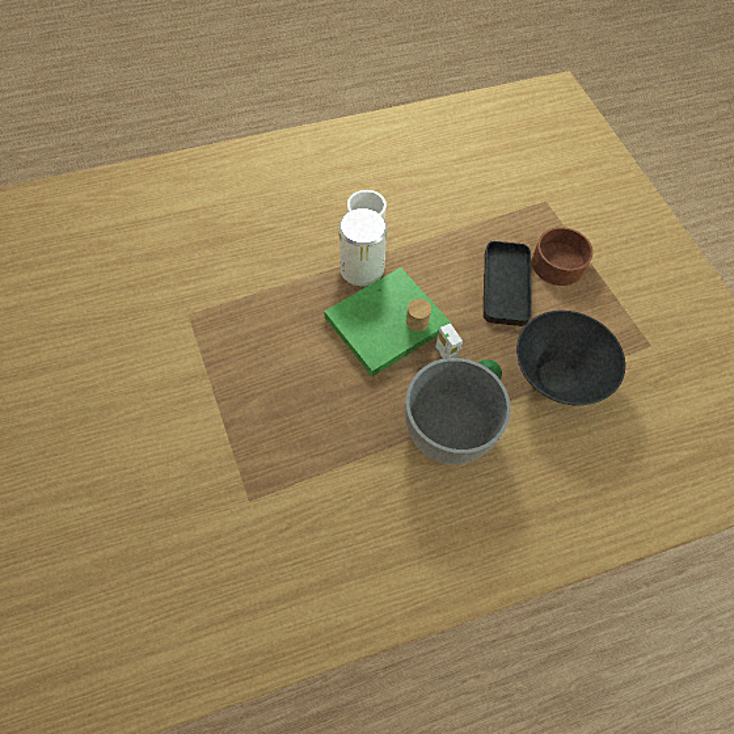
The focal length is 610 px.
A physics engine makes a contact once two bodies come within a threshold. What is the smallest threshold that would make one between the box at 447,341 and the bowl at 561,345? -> 3.0 inches
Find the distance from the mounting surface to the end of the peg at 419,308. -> 1.5 inches
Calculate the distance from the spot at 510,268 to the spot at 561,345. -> 6.7 inches
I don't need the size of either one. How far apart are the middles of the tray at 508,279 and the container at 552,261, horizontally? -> 4.0 inches
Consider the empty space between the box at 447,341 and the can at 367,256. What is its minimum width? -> 5.9 inches
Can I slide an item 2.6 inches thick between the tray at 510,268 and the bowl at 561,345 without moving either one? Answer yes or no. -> no
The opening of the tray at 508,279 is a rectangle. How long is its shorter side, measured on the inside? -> 2.7 inches
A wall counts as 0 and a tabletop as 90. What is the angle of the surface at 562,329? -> 36 deg
